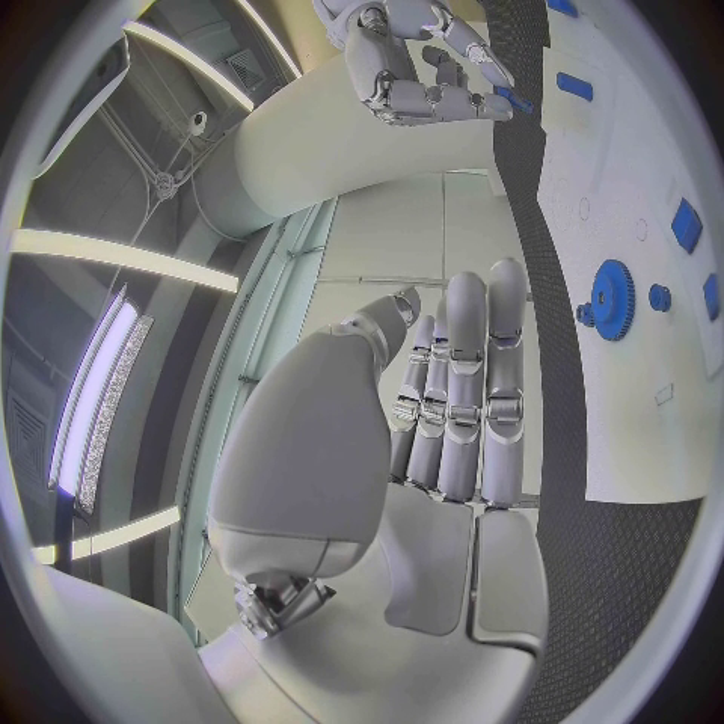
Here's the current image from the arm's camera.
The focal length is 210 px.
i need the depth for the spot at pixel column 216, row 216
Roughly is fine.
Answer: I'd say 134 cm.
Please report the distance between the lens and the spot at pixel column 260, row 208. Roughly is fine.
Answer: Somewhere near 131 cm.
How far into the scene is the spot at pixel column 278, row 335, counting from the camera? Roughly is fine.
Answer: Close to 175 cm.
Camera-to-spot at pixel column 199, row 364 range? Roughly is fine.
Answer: 143 cm, roughly.
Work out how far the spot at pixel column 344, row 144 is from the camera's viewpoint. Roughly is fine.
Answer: Approximately 86 cm.
